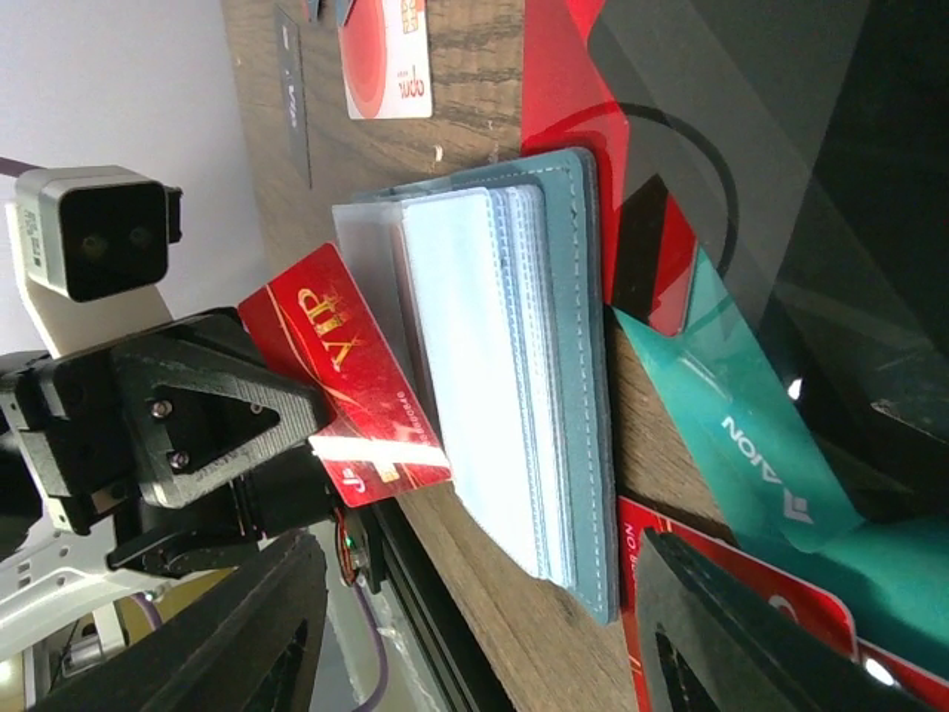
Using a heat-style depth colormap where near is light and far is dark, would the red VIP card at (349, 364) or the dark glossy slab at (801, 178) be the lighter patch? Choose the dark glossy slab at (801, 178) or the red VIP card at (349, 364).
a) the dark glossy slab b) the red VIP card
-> a
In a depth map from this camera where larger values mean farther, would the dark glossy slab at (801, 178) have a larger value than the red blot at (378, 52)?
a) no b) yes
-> a
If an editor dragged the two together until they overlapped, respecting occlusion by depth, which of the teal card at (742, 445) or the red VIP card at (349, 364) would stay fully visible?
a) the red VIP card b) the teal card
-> b
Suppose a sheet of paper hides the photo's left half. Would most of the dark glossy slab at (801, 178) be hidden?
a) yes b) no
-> b
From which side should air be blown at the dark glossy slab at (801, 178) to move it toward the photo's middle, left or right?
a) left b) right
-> b
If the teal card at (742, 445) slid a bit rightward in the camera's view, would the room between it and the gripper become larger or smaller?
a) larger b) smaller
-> a
